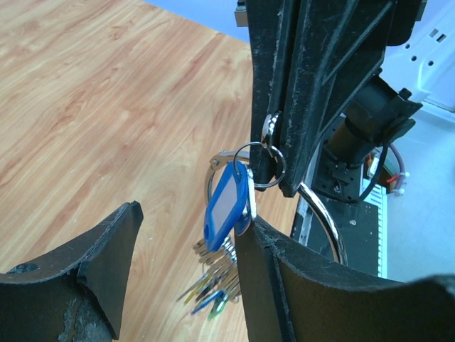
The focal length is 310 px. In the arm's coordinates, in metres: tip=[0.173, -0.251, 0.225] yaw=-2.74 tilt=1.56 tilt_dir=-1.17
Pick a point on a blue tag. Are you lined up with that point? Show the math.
Blue tag: pixel (226, 206)
Spot straight below the gripper: (155, 320)
Error right in the image ≈ 0.011 m
Error up in the image ≈ -0.019 m, after correcting for the viewing angle (in raw pixels, the point is above the landing spot)
Image right, in the arm's axes = (cos(yaw), sin(yaw)) = (cos(-2.74), sin(-2.74)) = (-0.920, -0.391)
Image up, in the arm's axes = (-sin(yaw), cos(yaw)) = (0.391, -0.920)
Move = error right · image right + error up · image up = 0.011 · (-0.920, -0.391) + (-0.019) · (0.391, -0.920) = (-0.018, 0.013) m
Goal = tip + move = (0.173, -0.251) + (-0.018, 0.013) = (0.155, -0.238) m
Length of the move = √((-0.018)² + 0.013²) = 0.022 m
Lined up (within 0.02 m)? 0.022 ≥ 0.02, so no
